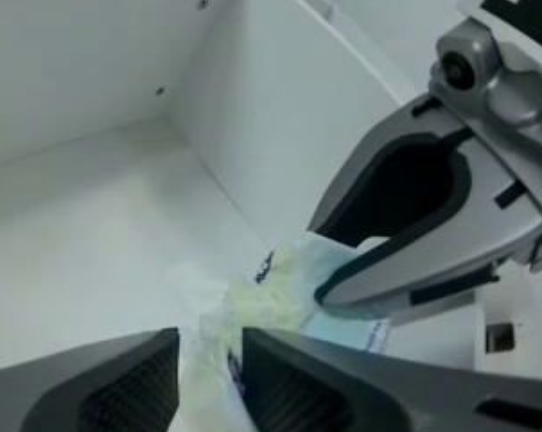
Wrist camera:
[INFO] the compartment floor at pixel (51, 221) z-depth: 8.5 in
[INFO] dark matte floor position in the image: Not visible
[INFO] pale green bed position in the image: Not in frame
